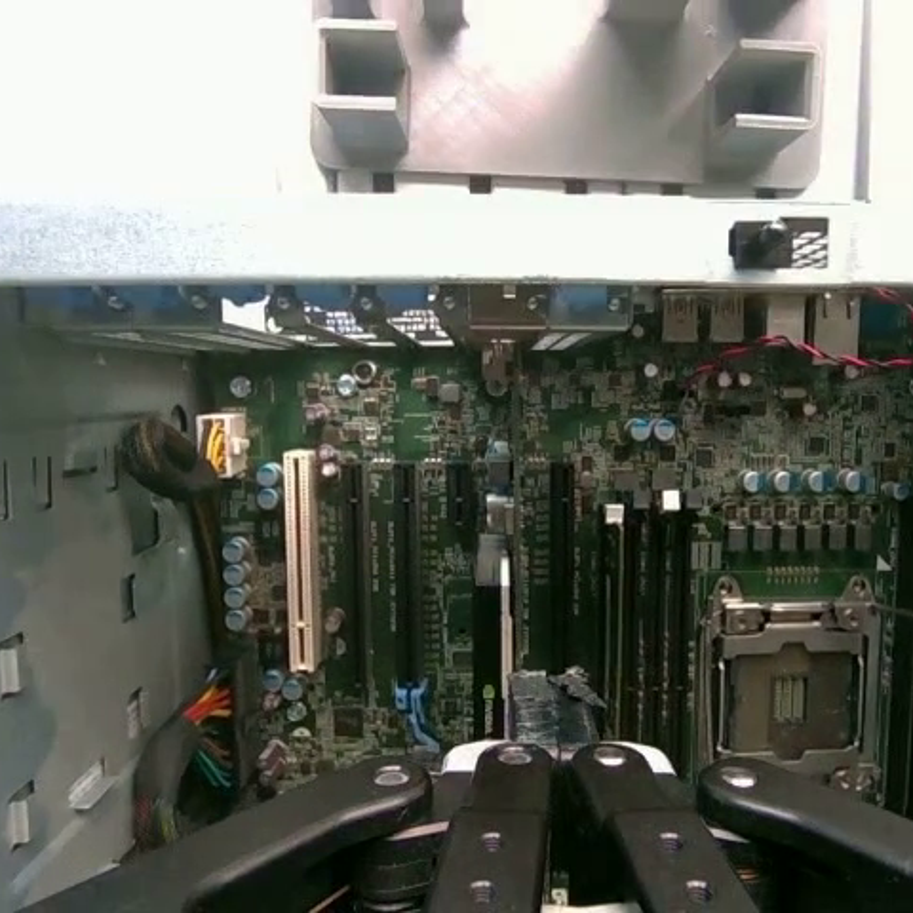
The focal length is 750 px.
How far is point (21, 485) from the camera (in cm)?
18.5
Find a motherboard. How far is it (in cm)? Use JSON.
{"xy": [643, 518], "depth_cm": 29.3}
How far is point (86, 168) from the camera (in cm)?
29.1
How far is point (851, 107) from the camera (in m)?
0.311
